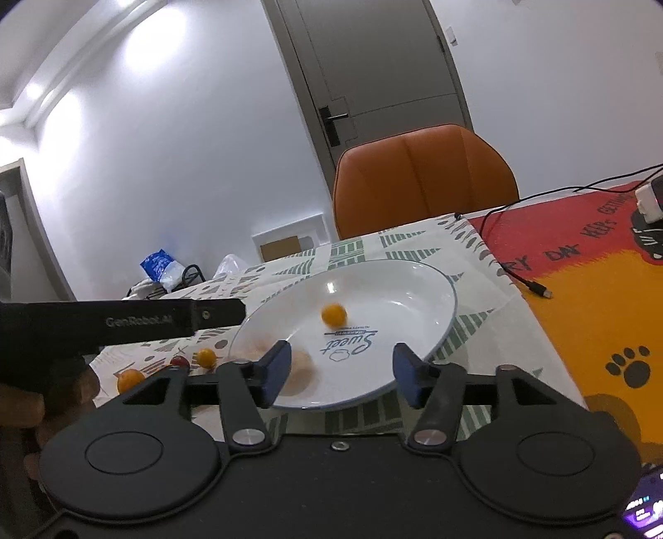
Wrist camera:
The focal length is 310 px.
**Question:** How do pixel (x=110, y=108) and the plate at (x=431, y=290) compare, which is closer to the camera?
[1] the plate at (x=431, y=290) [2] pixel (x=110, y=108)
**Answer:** [1]

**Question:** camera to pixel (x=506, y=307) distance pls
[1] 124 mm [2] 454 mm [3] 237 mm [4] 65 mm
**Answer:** [3]

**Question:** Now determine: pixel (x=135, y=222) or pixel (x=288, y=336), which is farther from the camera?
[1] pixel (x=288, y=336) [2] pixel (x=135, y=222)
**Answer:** [2]

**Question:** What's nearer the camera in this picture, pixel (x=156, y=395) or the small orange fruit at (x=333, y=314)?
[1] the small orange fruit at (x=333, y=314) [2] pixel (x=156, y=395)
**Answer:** [2]

